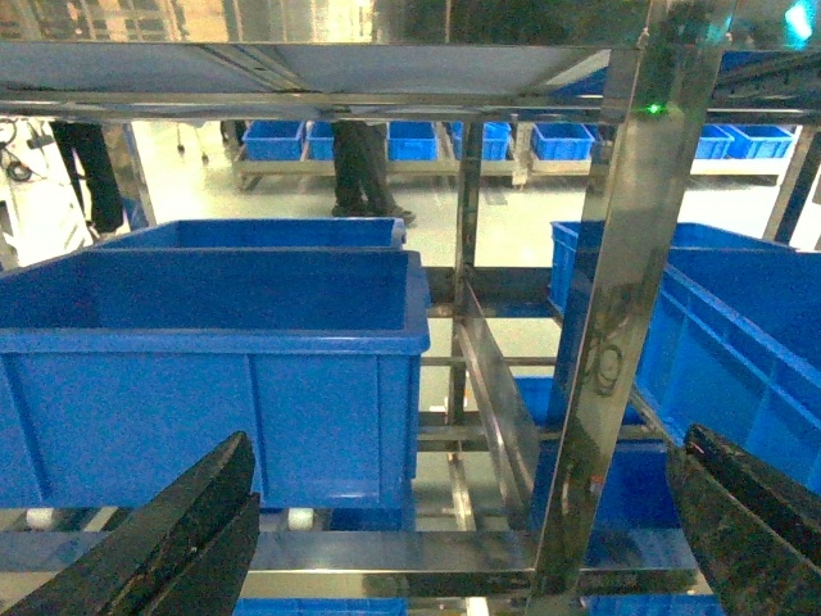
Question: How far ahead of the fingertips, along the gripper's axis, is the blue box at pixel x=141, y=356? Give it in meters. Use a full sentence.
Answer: Projected onto the approach axis, the distance from the fingertips to the blue box at pixel x=141, y=356 comes to 0.262 m.

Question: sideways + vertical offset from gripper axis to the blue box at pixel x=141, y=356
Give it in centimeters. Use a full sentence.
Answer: The alignment correction needed for the blue box at pixel x=141, y=356 in the gripper's own frame is 22.8 cm to the left and 15.9 cm down.

